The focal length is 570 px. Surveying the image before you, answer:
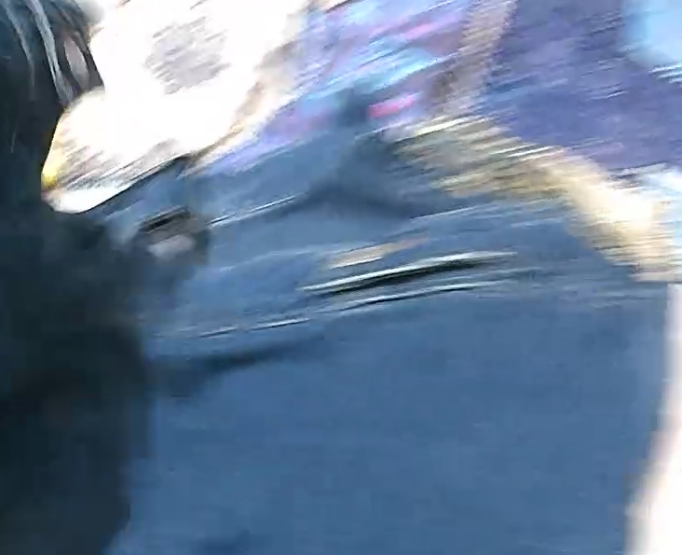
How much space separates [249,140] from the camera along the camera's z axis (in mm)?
451

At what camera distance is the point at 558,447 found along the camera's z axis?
0.187m

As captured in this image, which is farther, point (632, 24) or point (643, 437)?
point (632, 24)

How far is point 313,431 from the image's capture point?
0.210 meters

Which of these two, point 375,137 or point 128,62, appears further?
point 128,62

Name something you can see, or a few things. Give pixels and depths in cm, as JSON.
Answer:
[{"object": "patchwork bedspread", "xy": [634, 82], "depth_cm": 41.7}, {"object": "dark blue denim jacket", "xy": [366, 455], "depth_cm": 19.9}]

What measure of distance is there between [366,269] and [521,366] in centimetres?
7.8

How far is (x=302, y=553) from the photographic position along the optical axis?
0.581 feet

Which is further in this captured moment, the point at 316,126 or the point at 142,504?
the point at 316,126

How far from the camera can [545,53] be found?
416 mm

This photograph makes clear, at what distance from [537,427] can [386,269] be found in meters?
0.092

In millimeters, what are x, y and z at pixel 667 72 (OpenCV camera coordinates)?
(284, -197, 431)

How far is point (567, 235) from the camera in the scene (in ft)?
0.765

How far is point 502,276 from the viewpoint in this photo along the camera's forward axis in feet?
0.761

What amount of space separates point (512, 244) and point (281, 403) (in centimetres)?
11.4

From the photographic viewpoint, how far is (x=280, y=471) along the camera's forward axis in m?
0.201

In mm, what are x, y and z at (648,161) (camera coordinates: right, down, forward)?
(210, -90, 355)

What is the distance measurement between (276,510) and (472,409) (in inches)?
3.15
